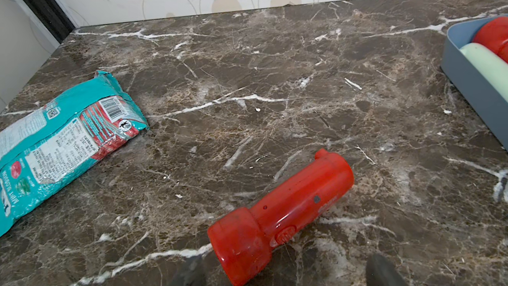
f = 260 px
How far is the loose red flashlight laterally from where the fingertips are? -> Estimate: 0.1 inches to the left.
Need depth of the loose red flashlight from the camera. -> Roughly 7.5 inches from the viewpoint.
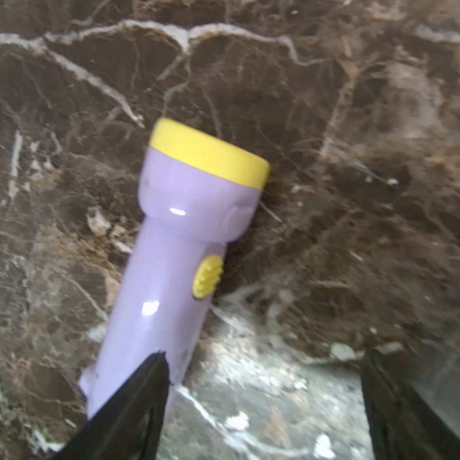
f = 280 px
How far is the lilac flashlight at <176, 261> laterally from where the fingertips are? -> Estimate: 1.3 inches to the left.
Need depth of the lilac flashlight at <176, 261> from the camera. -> Roughly 4.0 inches from the viewpoint.
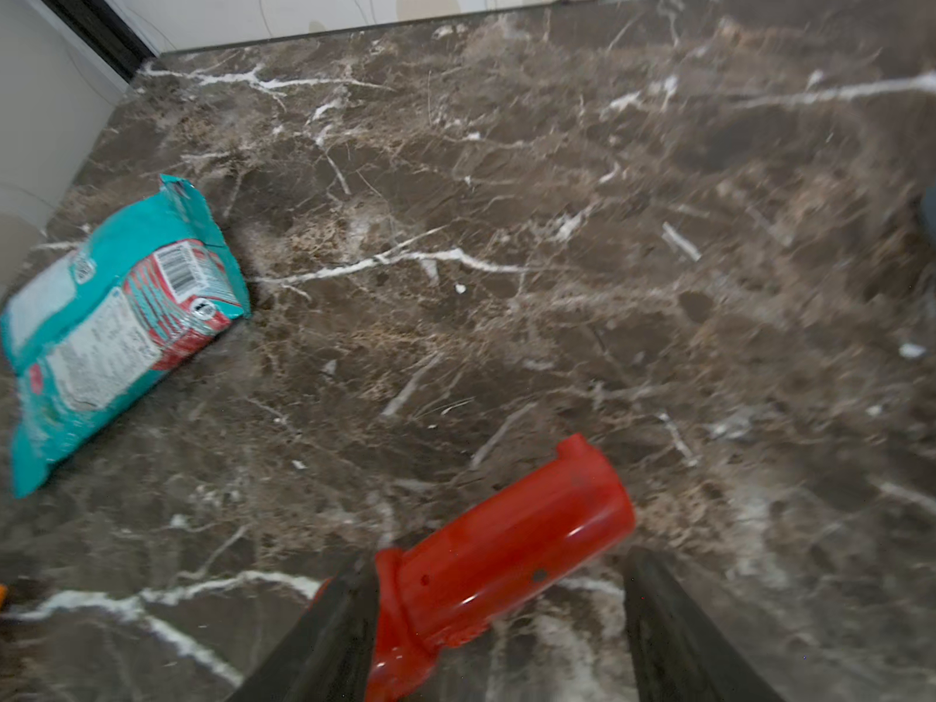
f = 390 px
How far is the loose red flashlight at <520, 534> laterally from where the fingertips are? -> Estimate: 0.3 inches to the right.
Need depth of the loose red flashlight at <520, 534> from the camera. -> Roughly 5.5 inches from the viewpoint.
